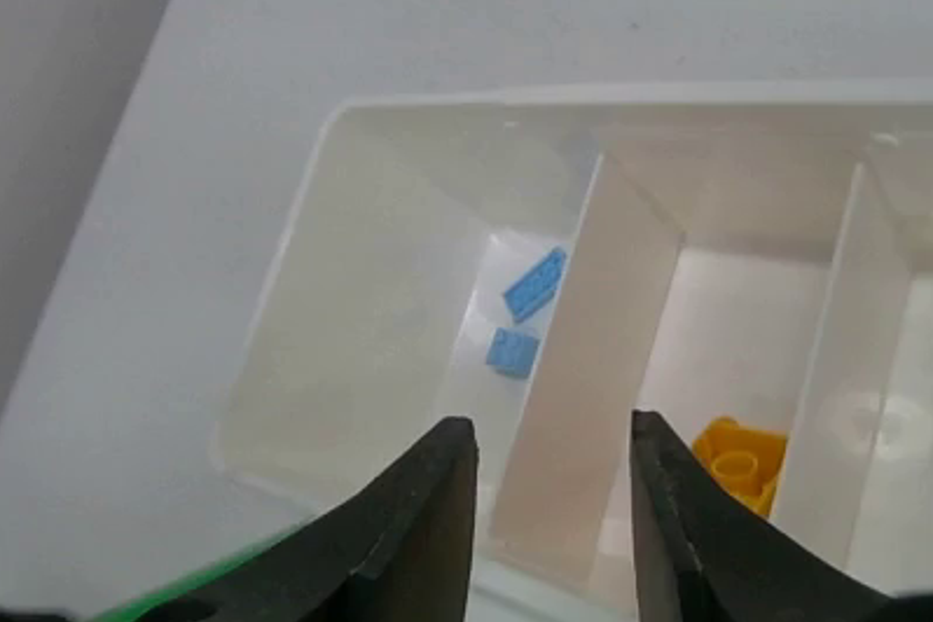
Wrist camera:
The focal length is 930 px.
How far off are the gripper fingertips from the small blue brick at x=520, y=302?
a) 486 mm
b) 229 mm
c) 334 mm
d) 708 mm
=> b) 229 mm
